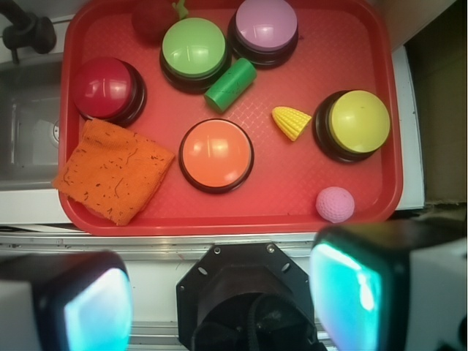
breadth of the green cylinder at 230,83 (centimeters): 2.9
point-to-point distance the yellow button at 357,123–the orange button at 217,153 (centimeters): 15.5
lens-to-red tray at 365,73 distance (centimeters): 29.6
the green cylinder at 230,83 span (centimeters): 6.4
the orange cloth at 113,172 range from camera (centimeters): 26.8
